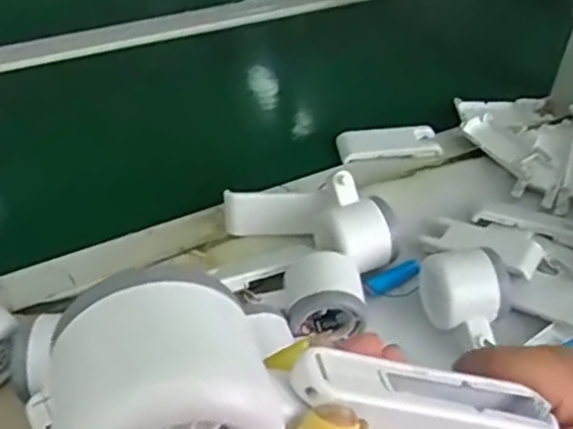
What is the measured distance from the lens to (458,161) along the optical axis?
665 millimetres

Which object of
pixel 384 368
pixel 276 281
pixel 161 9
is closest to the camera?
pixel 384 368

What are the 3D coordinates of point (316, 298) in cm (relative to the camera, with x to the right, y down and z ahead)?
(2.2, 5.9, 47.9)

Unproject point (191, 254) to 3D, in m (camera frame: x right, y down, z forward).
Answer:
(-0.078, 0.033, 0.571)

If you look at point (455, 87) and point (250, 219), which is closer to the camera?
point (250, 219)

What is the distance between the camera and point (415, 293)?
54.2 centimetres

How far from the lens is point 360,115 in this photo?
114.4cm

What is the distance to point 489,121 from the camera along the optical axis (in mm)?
698

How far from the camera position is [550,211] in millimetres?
614

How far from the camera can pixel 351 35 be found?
1.030m

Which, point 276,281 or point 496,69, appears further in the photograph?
point 496,69

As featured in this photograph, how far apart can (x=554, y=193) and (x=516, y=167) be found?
0.044 metres

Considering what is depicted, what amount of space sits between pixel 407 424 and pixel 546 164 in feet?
1.579

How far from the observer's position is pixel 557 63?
2.337ft

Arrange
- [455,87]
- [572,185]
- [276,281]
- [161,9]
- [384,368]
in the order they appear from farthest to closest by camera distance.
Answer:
[161,9], [455,87], [572,185], [276,281], [384,368]

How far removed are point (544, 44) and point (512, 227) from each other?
261mm

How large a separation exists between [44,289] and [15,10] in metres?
0.999

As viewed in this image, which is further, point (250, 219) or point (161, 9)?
point (161, 9)

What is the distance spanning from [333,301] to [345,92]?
0.707m

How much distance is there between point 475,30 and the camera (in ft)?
2.681

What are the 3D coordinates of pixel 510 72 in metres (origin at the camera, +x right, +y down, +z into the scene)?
(0.273, -0.173, 0.806)

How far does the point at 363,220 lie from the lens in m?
0.540

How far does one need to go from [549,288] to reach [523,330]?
0.040m
